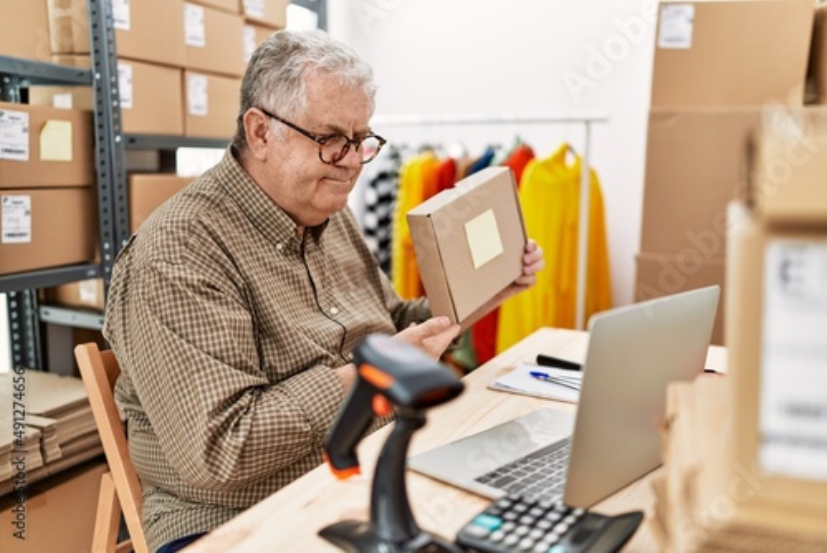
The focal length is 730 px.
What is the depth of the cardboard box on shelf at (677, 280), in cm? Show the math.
Endpoints: (713, 260), (713, 344)
Actual span ≈ 24.3 cm
Span in pixels = 344 − 260 = 84 px
Depth = focal length × actual span / span in pixels = 730 × 24.3 / 84 = 211.2 cm
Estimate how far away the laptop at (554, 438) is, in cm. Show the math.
Endpoints: (457, 487), (718, 286)
Actual span ≈ 38.2 cm
Span in pixels = √((718 − 457)² + (487 − 286)²) = 329 px
Depth = focal length × actual span / span in pixels = 730 × 38.2 / 329 = 84.8 cm
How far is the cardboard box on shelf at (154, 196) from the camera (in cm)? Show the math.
Endpoints: (130, 232), (193, 177)
Actual span ≈ 22.1 cm
Span in pixels = √((193 − 130)² + (232 − 177)²) = 84 px
Depth = focal length × actual span / span in pixels = 730 × 22.1 / 84 = 192.1 cm
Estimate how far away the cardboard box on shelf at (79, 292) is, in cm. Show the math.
Endpoints: (47, 294), (104, 294)
Actual span ≈ 16.3 cm
Span in pixels = 104 − 47 = 57 px
Depth = focal length × actual span / span in pixels = 730 × 16.3 / 57 = 208.8 cm
